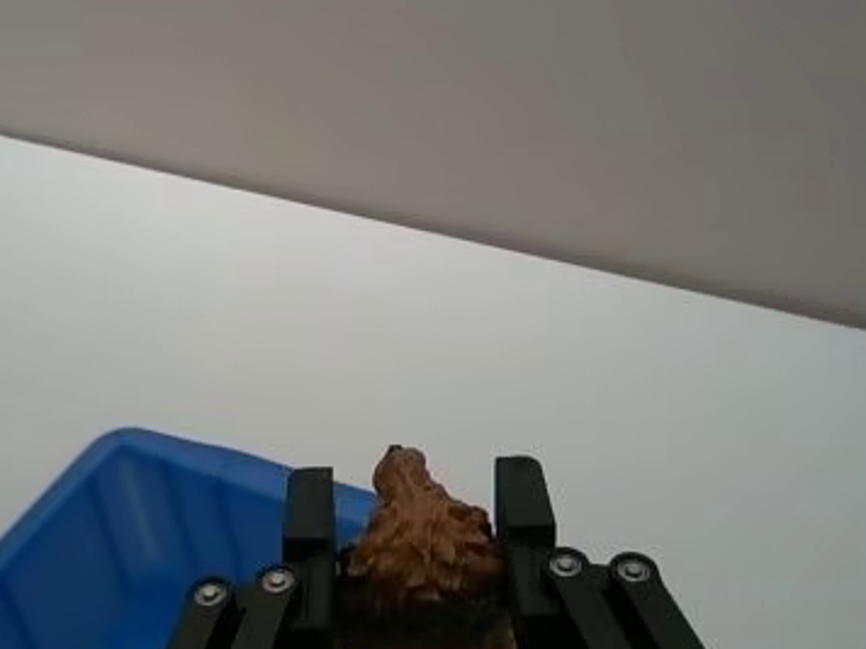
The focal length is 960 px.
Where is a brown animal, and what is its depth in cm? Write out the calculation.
Pixel: (426, 621)
Endpoints: (347, 572), (503, 564)
Apparent size = √((503 − 347)² + (572 − 564)²) = 156 px
Actual size ≈ 2.5 cm
Depth = focal length × actual size ÷ apparent size = 960 × 2.5 ÷ 156 = 15.4 cm
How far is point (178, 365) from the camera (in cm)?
50.3
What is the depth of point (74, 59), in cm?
66.4
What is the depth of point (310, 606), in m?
0.146
